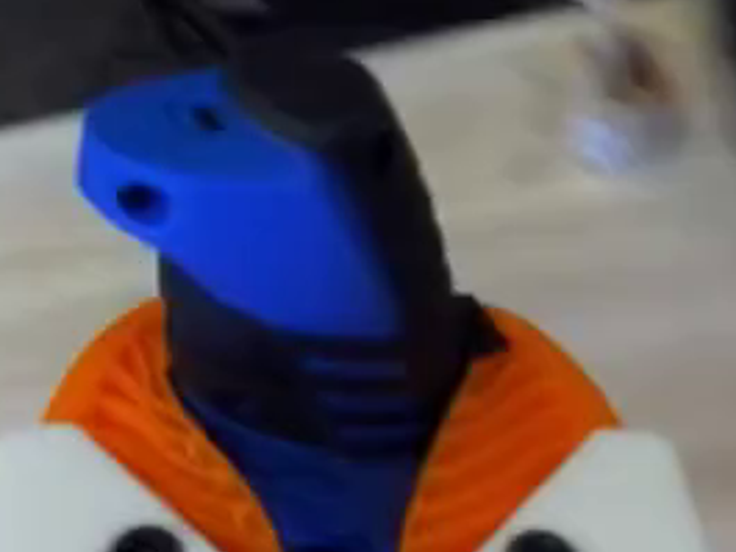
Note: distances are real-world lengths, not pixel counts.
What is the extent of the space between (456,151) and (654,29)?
0.162 m

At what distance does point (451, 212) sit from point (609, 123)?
10.8cm

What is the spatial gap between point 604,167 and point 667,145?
4.6cm

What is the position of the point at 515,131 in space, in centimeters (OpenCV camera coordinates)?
(9.2, -9.1, 64.8)

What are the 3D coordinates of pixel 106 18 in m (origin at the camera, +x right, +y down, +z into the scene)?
(-0.485, -0.479, 1.881)

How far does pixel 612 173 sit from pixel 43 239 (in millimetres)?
353

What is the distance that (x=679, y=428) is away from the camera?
1.743 ft

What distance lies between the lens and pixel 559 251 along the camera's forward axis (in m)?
0.597

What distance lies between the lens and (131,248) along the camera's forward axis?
2.045 feet

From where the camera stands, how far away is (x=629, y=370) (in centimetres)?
55.2

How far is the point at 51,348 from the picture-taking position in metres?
0.588

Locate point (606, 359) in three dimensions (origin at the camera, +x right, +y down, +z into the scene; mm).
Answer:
(129, 46, 557)

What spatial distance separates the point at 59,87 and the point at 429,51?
127.2cm

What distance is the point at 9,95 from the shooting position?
1803 millimetres

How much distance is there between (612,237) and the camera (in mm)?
599

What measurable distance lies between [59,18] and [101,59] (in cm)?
14.3

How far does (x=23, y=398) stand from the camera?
57.0 centimetres

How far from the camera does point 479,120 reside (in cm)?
65.7
